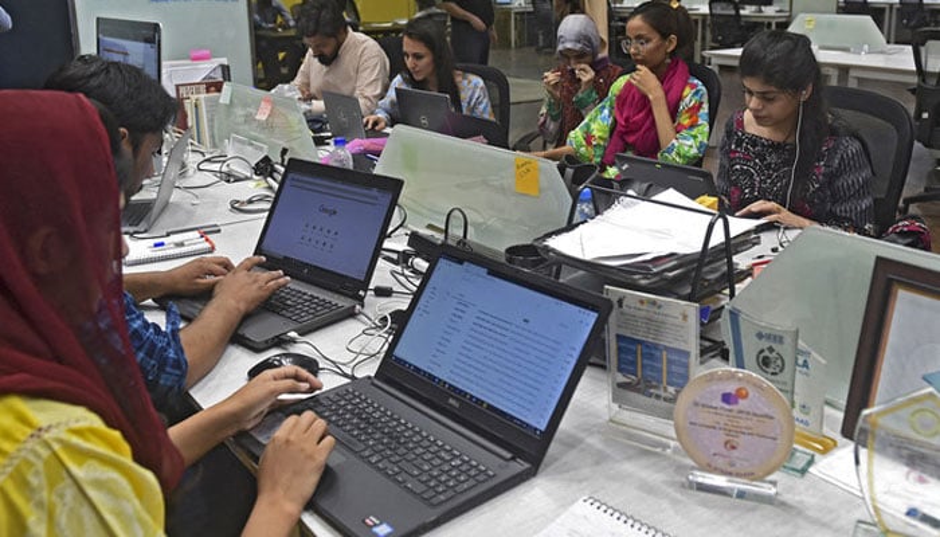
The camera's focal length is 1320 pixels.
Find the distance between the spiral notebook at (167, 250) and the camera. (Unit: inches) 104.9 in
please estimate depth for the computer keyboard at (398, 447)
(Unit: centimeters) 187.1 cm
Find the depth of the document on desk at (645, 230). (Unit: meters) 2.093 m
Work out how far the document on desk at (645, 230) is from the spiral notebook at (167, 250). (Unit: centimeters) 105.6 cm
